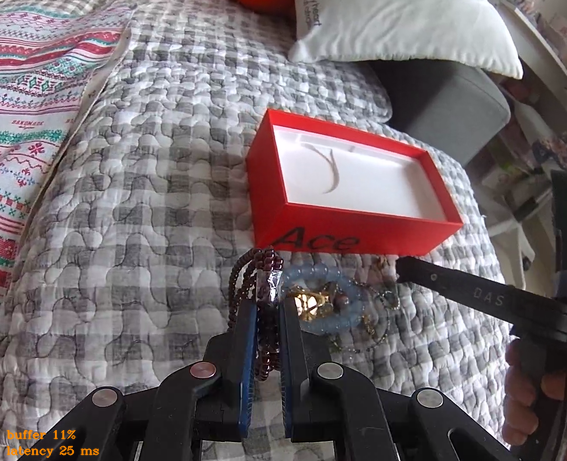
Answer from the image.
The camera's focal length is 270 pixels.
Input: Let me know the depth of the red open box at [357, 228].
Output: About 226 mm
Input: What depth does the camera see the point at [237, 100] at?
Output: About 314 mm
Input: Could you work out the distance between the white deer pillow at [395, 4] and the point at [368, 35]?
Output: About 72 mm
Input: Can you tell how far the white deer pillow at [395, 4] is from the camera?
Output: About 364 mm
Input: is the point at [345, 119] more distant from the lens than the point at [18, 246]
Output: Yes
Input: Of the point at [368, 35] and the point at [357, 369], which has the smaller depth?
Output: The point at [357, 369]
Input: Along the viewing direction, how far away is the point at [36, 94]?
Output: About 264 mm
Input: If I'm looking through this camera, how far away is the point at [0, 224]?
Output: About 191 mm
